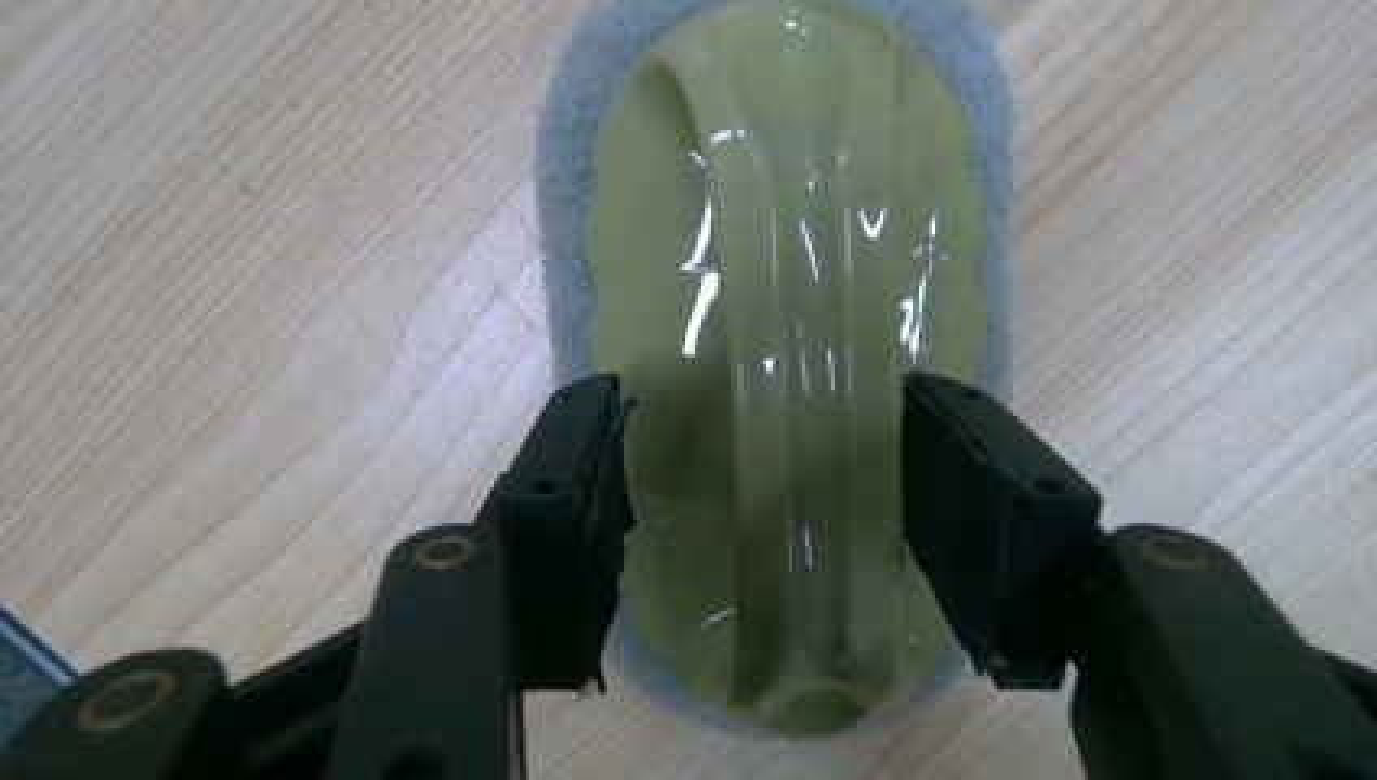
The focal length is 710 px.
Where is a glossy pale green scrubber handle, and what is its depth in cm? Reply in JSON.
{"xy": [823, 138], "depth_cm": 9.0}
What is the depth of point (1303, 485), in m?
0.138
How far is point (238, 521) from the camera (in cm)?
14.6
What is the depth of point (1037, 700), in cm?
14.7
